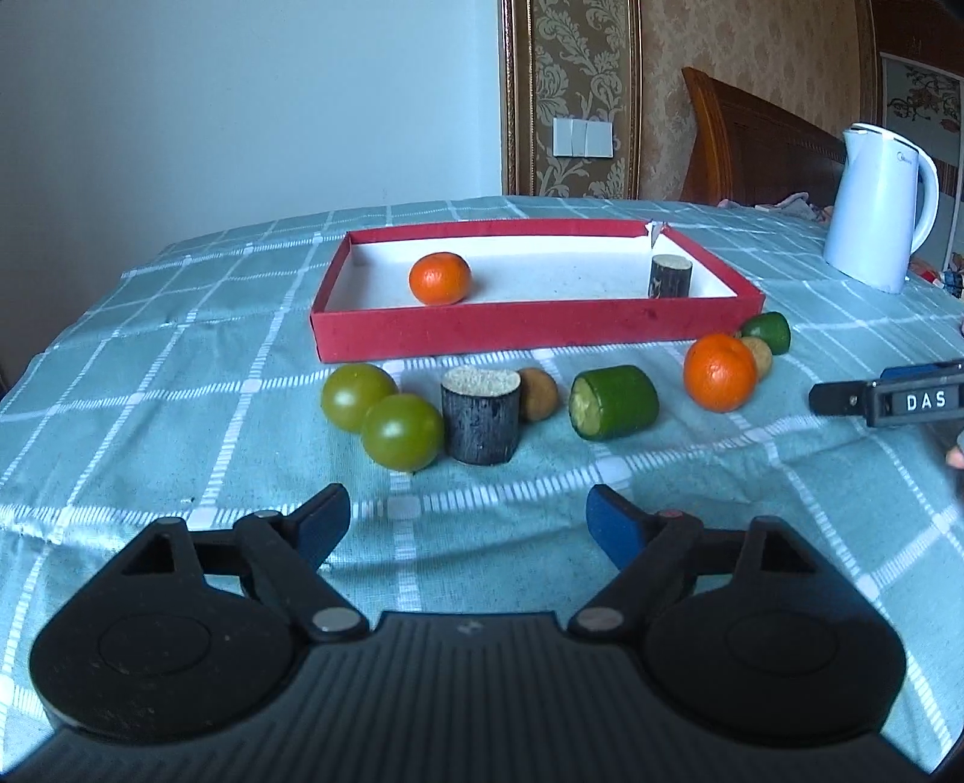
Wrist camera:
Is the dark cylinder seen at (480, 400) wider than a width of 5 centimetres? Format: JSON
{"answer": false}
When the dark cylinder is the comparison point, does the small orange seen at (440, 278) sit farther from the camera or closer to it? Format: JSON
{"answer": "farther"}
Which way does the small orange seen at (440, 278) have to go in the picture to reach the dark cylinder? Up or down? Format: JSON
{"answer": "down"}
